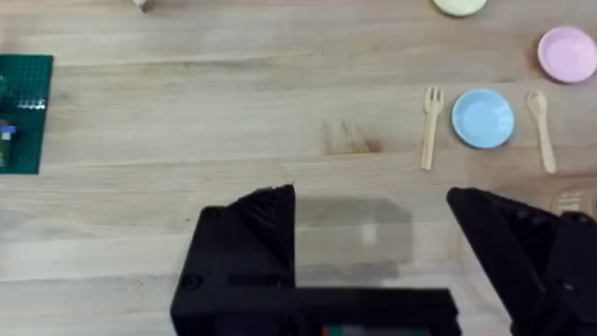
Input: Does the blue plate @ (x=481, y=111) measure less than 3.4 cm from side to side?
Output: no
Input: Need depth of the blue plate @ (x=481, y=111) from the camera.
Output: The distance between the lens and the blue plate @ (x=481, y=111) is 44.3 cm.
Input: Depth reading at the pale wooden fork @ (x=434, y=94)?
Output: From the viewpoint of this photo, the pale wooden fork @ (x=434, y=94) is 45.0 cm away.
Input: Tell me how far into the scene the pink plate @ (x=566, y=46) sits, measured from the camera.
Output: The distance between the camera and the pink plate @ (x=566, y=46) comes out to 45.7 cm.
